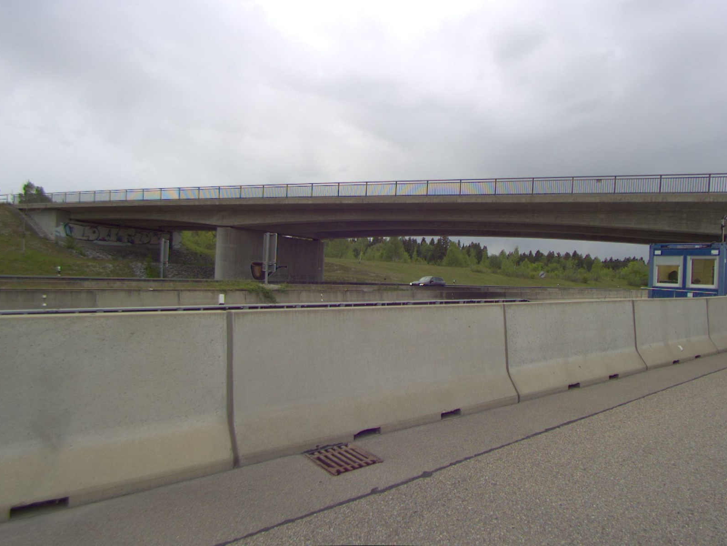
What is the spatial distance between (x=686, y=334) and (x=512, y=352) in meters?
5.69

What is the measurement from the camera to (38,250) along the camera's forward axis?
156 feet

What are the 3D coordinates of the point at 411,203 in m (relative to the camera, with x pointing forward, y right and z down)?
(34.39, 3.68, -5.13)

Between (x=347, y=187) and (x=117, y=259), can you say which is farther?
(x=117, y=259)

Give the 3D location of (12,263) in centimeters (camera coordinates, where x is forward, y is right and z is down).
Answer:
(3768, -2909, -78)

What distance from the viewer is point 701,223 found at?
28.4 m

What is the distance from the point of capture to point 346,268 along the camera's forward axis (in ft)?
228

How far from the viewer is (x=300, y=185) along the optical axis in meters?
38.2

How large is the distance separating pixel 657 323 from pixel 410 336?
606cm

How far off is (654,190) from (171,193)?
133ft

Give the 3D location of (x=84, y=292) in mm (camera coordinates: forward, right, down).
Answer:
(18757, -11549, 788)

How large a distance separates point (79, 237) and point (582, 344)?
61124 mm

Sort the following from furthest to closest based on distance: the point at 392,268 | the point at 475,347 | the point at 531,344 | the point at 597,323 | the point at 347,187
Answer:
the point at 392,268, the point at 347,187, the point at 597,323, the point at 531,344, the point at 475,347

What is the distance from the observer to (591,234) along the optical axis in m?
40.0

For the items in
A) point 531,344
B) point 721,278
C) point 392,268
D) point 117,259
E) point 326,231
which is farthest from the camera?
point 392,268

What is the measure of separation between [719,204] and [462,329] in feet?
100

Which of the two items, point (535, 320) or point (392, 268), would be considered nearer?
point (535, 320)

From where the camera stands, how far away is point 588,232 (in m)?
35.6

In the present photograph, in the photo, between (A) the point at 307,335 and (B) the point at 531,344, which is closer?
(A) the point at 307,335

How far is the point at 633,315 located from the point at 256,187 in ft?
119

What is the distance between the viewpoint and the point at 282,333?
12.8 ft

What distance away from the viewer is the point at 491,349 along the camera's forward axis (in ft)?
17.6

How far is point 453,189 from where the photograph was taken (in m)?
32.8
